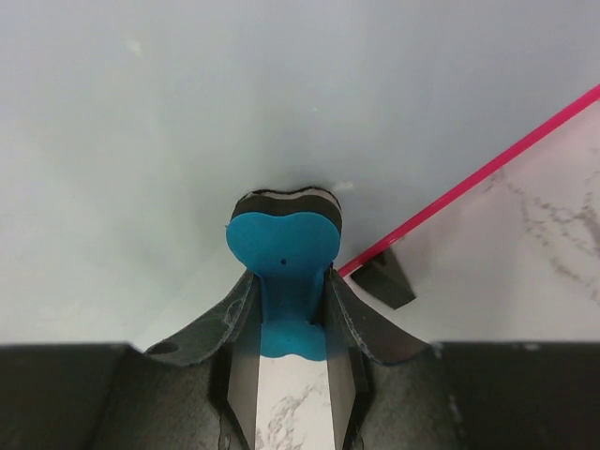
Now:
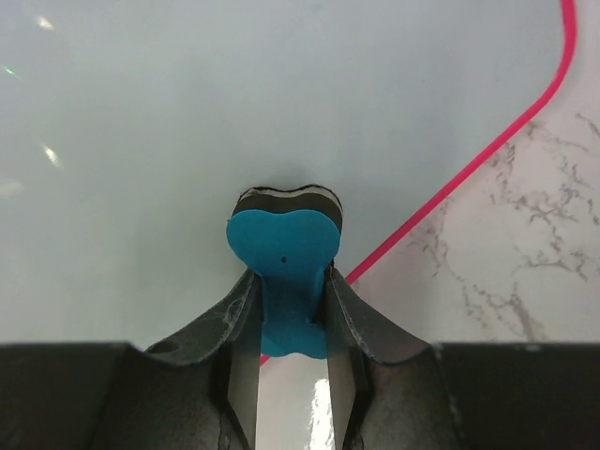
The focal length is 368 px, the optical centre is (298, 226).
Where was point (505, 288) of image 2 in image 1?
[576, 199]
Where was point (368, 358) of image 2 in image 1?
on the gripper
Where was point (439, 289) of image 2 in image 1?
[492, 204]
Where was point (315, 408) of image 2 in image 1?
hidden
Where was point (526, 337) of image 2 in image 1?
[598, 256]
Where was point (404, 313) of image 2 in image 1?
[451, 232]
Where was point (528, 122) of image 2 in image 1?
out of view
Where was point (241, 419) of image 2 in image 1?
on the gripper
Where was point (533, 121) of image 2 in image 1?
out of view
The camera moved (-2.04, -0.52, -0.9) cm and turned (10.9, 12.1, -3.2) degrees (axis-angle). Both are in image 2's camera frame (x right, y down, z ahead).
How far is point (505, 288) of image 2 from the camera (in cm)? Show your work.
Match in image 1: (576, 199)
Lens distortion: small
Without the rotation = (576, 199) rotated by (-10.9, -12.1, 3.2) degrees = (470, 280)
Disparity in x = 470 - 505 = -35 px
Pixels from centre = 470 - 298 = 172 px
Depth = (focal length * move right - pixels from centre * move ahead) / disparity = (368 * (-2.04) - 172 * (-0.9)) / (-35) = (-750.72 - (-154.8)) / (-35) = -595.92 / (-35) = 17.0 cm
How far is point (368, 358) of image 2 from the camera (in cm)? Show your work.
Match in image 1: it moves with the camera, so can't triangulate
Depth: about 6.1 cm
